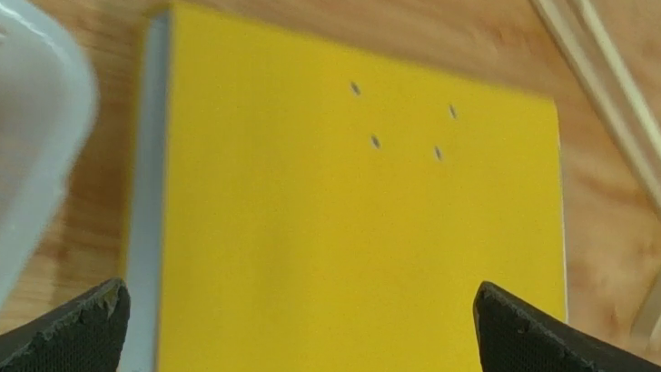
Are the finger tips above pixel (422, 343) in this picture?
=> yes
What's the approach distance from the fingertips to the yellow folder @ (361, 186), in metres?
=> 0.17 m
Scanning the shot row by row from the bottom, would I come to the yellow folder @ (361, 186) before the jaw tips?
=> no
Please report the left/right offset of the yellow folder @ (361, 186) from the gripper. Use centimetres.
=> 4 cm right
